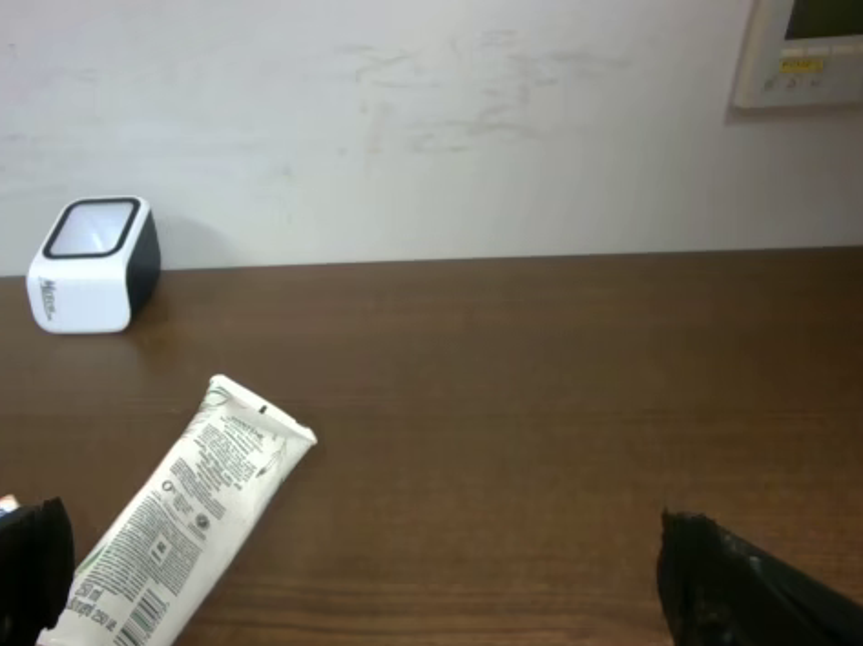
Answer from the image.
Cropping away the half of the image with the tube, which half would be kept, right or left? right
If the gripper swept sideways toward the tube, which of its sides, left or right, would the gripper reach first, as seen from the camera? right
